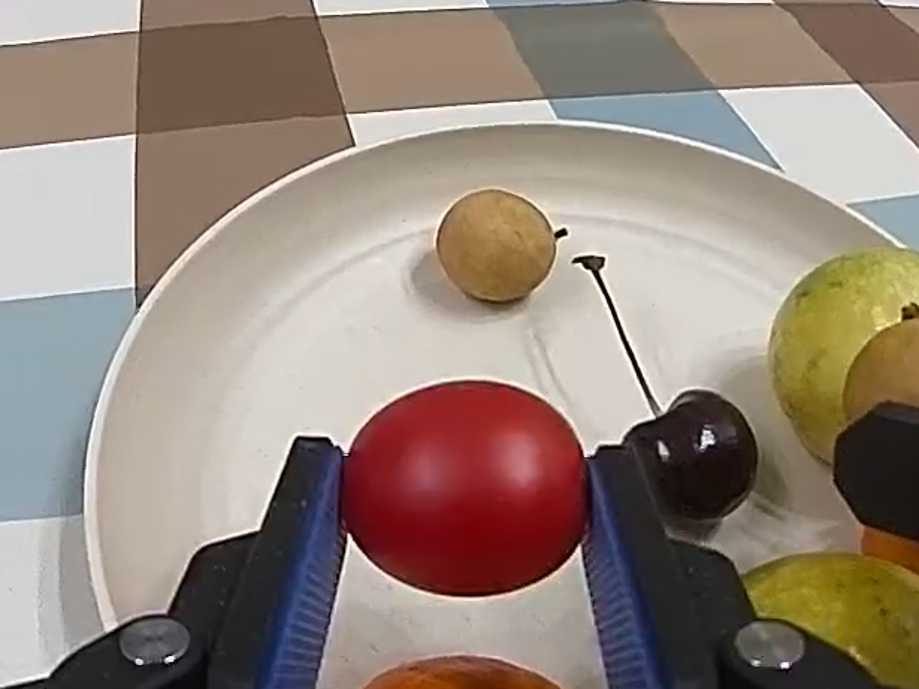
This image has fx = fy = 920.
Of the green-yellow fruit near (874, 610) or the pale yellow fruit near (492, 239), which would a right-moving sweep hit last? the green-yellow fruit
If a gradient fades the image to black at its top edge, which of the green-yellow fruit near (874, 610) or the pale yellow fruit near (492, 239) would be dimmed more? the pale yellow fruit
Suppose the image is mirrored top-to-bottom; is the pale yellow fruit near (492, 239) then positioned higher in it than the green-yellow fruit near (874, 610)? no
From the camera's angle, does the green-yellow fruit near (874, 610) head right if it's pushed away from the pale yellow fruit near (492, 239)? yes
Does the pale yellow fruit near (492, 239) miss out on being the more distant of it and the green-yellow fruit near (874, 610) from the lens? no
